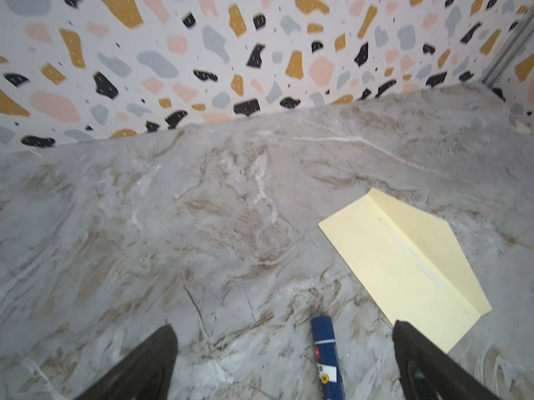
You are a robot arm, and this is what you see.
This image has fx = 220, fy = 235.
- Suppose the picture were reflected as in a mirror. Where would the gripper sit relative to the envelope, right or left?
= right
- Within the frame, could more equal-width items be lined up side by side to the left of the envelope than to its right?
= yes
